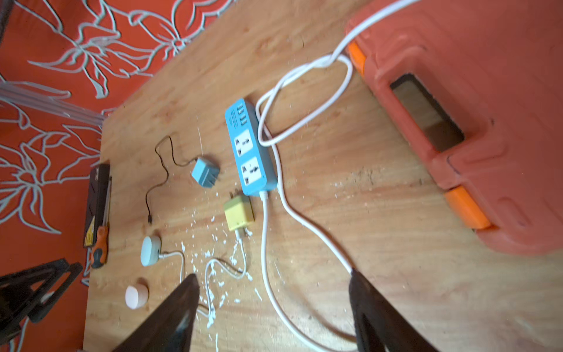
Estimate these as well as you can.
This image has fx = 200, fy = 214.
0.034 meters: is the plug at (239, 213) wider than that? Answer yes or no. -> Yes.
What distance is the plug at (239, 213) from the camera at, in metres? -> 0.327 meters.
